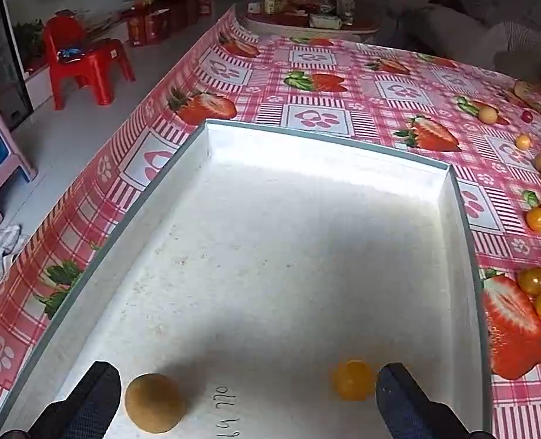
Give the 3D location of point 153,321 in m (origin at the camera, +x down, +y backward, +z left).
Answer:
(0.056, -0.187, 0.065)

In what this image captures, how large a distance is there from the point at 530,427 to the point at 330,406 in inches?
4.98

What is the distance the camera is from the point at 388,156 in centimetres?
27.9

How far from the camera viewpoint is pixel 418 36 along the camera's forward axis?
2.416 m

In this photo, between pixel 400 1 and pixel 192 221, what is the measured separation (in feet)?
11.940

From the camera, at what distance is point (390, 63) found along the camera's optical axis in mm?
577

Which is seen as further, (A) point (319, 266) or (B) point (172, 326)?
(A) point (319, 266)

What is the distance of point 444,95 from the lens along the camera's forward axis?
1.596 feet

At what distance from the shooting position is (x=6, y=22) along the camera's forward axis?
1280 mm

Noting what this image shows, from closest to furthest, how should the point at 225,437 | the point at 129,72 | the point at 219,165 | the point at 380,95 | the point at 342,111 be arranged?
1. the point at 225,437
2. the point at 219,165
3. the point at 342,111
4. the point at 380,95
5. the point at 129,72

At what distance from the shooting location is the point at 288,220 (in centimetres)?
25.4

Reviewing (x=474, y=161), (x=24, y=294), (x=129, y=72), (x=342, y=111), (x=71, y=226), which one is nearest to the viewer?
(x=24, y=294)

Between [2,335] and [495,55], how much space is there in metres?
1.875

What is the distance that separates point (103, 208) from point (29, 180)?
133.7 centimetres

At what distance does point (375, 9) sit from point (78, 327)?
4.046m

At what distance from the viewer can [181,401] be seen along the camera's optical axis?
0.140 meters

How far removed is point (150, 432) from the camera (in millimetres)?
128

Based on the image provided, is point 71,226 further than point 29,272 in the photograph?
Yes

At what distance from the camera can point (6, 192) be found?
1.190 meters

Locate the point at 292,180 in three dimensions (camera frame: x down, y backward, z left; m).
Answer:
(-0.032, -0.292, -0.018)

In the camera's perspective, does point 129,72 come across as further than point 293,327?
Yes

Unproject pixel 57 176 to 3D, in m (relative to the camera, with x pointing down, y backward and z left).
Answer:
(-0.197, -1.265, 0.843)

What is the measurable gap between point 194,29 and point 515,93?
10.433ft
